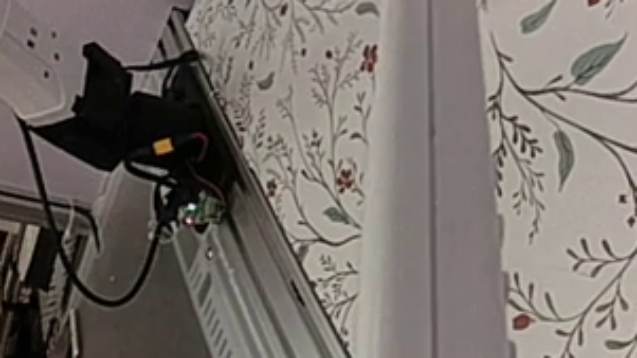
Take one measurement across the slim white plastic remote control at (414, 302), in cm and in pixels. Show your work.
Actual span ≈ 1.5 cm
Opposite edges: (358, 302), (504, 302)
Apparent span = 504 - 358 = 146 px
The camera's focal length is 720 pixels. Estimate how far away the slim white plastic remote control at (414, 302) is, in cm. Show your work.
Distance = focal length * actual span / apparent span = 720 * 1.5 / 146 = 7.4 cm
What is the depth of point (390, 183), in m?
0.085
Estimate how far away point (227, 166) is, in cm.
57.4
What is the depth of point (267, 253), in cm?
49.2
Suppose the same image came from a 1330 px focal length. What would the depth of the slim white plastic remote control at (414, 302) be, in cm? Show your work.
Distance = focal length * actual span / apparent span = 1330 * 1.5 / 146 = 13.7 cm
